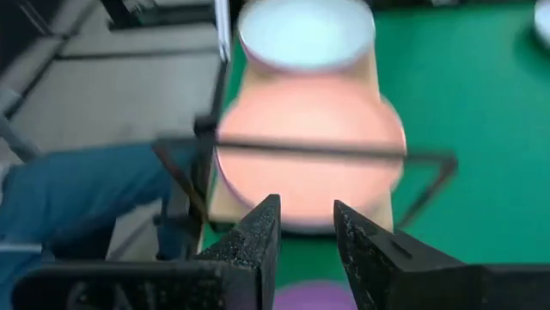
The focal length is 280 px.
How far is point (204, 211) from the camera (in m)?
0.300
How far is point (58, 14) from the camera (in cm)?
216.9
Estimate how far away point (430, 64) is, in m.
0.466
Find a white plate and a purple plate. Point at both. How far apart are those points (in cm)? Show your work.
White plate: pixel (302, 34), depth ≈ 40.2 cm
Purple plate: pixel (310, 295), depth ≈ 27.5 cm
Gap across the image ≈ 31.5 cm
Depth gap = 40.2 - 27.5 = 12.7 cm
Total distance = sqrt(gap across the image^2 + depth gap^2) = sqrt(31.5^2 + 12.7^2) = 34.0 cm
